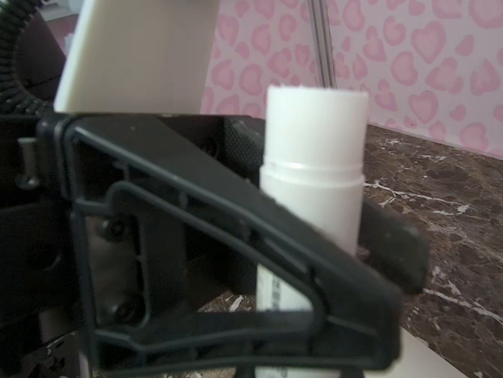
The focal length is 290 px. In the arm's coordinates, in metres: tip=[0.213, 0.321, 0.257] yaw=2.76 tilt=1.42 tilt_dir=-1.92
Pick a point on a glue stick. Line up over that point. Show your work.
Glue stick: pixel (314, 140)
Where the gripper would land: (290, 338)
Offset right in the image ≈ 0.020 m
Offset up in the image ≈ 0.003 m
Image right, in the arm's axes = (cos(yaw), sin(yaw)) = (cos(2.76), sin(2.76)) = (-0.928, 0.372)
Image up, in the arm's axes = (-sin(yaw), cos(yaw)) = (-0.372, -0.928)
Move = offset right × image right + offset up × image up = 0.020 × (-0.928, 0.372) + 0.003 × (-0.372, -0.928) = (-0.020, 0.005) m
Target = tip + move = (0.213, 0.321) + (-0.020, 0.005) = (0.193, 0.326) m
Length of the move = √((-0.020)² + 0.005²) = 0.021 m
Lined up before the move (within 0.02 m)? 0.021 ≥ 0.02, so no
